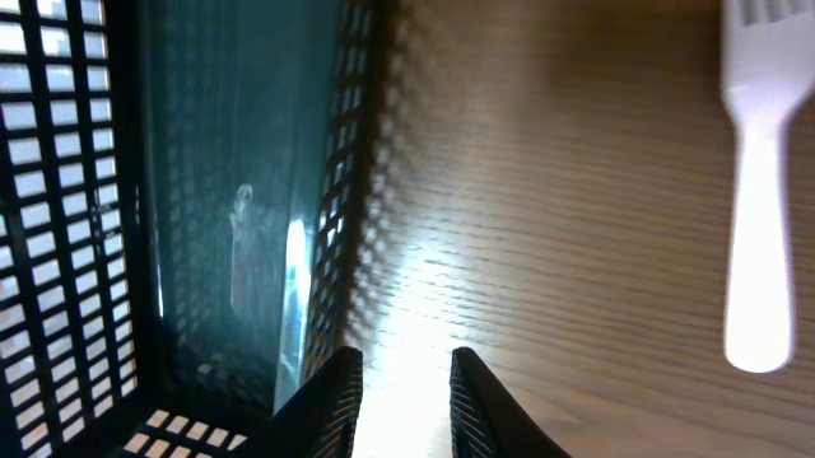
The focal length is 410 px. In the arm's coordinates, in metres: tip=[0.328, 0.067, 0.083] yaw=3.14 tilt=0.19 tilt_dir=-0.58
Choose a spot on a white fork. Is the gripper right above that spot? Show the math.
White fork: pixel (768, 59)
Spot straight below the gripper: (438, 237)
Gap right in the picture ≈ 0.105 m
Gap up in the picture ≈ 0.073 m
Picture right, in the arm's axes = (cos(yaw), sin(yaw)) = (cos(3.14), sin(3.14)) = (-1.000, 0.002)
Picture up, in the arm's axes = (-sin(yaw), cos(yaw)) = (-0.002, -1.000)
Move = gap right × picture right + gap up × picture up = 0.105 × (-1.000, 0.002) + 0.073 × (-0.002, -1.000) = (-0.105, -0.073) m
Target = tip + move = (0.328, 0.067) + (-0.105, -0.073) = (0.223, -0.006) m
Distance to move = √((-0.105)² + (-0.073)²) = 0.128 m
Lined up (within 0.02 m)? 0.128 ≥ 0.02, so no
